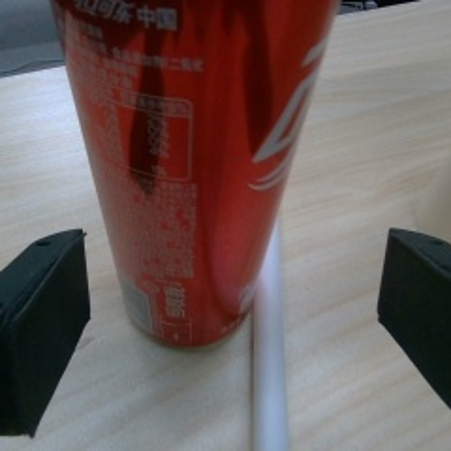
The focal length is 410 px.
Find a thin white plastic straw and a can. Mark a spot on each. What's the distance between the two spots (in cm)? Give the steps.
Thin white plastic straw: at (267, 357), depth ≈ 15.8 cm
Can: at (202, 160), depth ≈ 8.3 cm
Gap across the image ≈ 6.9 cm
Depth gap = 15.8 − 8.3 = 7.5 cm
Distance = √(gap across the image² + depth gap²) = √(6.9² + 7.5²) = 10.2 cm
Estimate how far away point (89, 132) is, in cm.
8.9
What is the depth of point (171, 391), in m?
0.156
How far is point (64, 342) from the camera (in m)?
0.086
